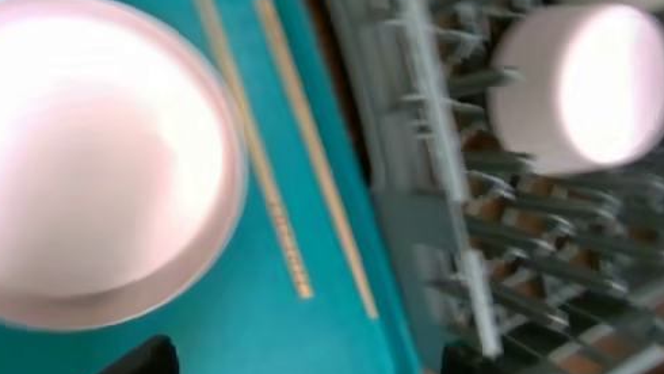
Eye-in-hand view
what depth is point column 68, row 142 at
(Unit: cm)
25.1
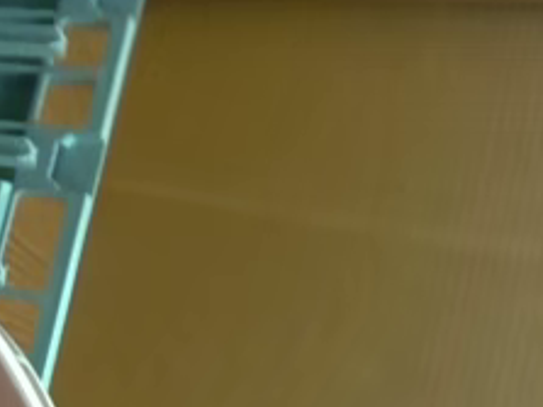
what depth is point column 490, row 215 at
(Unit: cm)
64.0
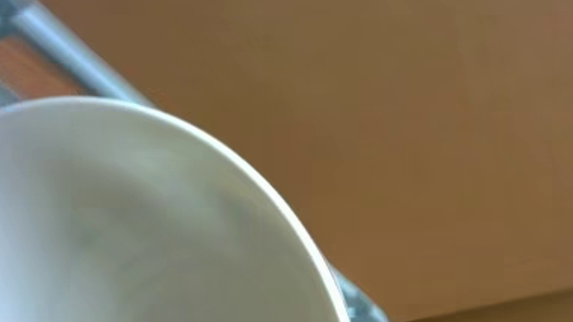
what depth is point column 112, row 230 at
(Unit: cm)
14.1
